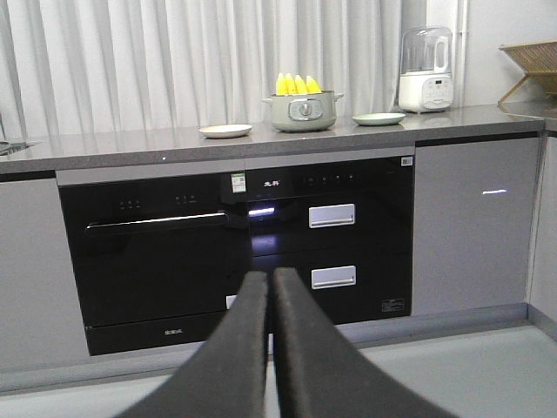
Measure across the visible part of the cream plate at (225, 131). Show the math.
Physical size ≈ 18.0 cm
Edge pixels: (199, 131), (250, 131)
Size in pixels = 250 − 199 = 51 px
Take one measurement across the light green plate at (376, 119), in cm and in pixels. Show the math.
Physical size ≈ 18.0 cm
Edge pixels: (352, 119), (403, 119)
Size in pixels = 403 − 352 = 51 px
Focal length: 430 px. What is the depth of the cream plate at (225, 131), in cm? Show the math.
Depth = focal length × physical size ÷ size in pixels = 430 × 18.0 ÷ 51 = 151.8 cm
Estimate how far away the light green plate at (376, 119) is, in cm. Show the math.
Depth = focal length × physical size ÷ size in pixels = 430 × 18.0 ÷ 51 = 151.8 cm
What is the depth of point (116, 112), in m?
1.94
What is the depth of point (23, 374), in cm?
152.4
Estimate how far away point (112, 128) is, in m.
1.96
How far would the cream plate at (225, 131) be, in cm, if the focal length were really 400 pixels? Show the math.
Depth = focal length × physical size ÷ size in pixels = 400 × 18.0 ÷ 51 = 141.2 cm
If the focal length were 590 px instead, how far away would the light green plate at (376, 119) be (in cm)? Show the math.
Depth = focal length × physical size ÷ size in pixels = 590 × 18.0 ÷ 51 = 208.2 cm
